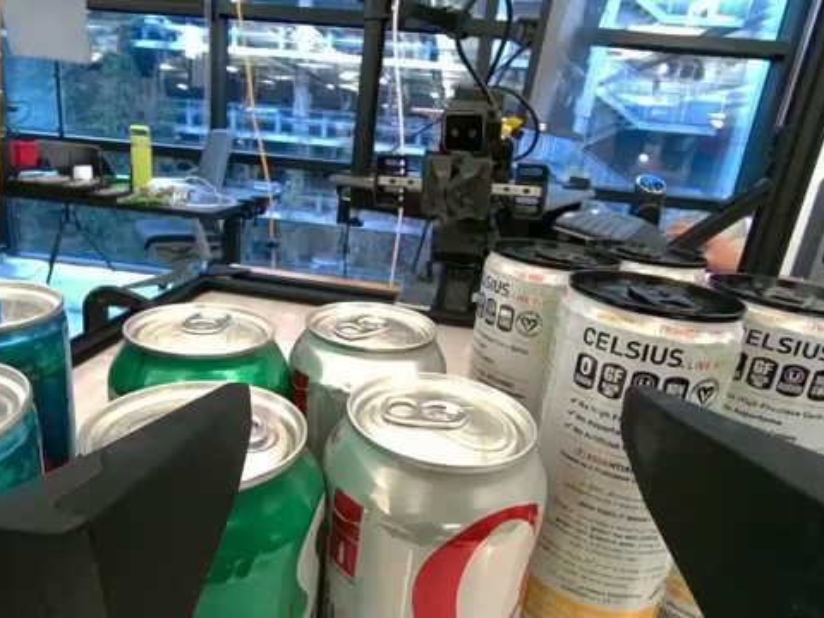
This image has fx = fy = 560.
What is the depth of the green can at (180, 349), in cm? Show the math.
True size ≈ 5.5 cm
Edge pixels: (120, 351), (278, 348)
Apparent size = √((278 − 120)² + (351 − 348)²) = 158 px
Distance = focal length × true size / apparent size = 560 × 5.5 / 158 = 19.5 cm
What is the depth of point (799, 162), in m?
0.638
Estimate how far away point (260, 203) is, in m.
2.425
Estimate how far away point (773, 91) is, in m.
3.110
